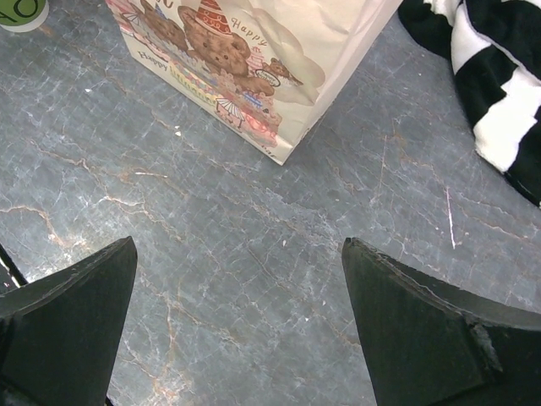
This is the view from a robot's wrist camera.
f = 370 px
How far is the bag @ (266, 51) from me, looking through this camera? Give it in mm. No need to be exact. Number only.
233
What's the z-distance of the spot at pixel (396, 255) from the camera? Give it in mm. No need to be exact. Number only.
400
Work out how far the spot at pixel (197, 183) is from the camera's viewpoint. Give it in mm. No need to be exact. Number only.
382
What's the depth to the spot at pixel (116, 165)? Give it in mm. No need to be exact. Number only.
372
please estimate depth for the spot at pixel (460, 53)
Give it in mm. No need to be exact. Number only.
428
